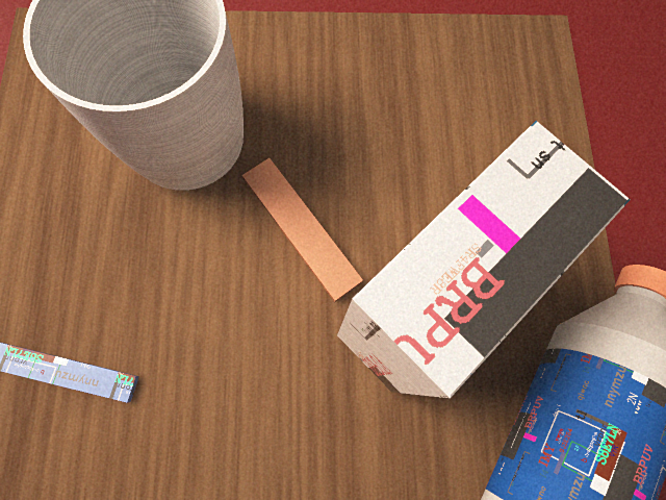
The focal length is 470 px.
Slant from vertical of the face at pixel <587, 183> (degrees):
90
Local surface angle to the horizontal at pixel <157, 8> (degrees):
88
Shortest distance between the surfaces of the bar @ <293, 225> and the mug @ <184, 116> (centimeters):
1.1
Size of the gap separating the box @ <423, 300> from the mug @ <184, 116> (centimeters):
12.2
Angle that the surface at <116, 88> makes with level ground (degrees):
84
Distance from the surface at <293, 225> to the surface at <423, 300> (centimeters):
15.3
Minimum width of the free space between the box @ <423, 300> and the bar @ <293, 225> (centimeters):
1.3
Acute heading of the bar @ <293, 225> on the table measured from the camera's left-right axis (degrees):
54
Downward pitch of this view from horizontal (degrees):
74
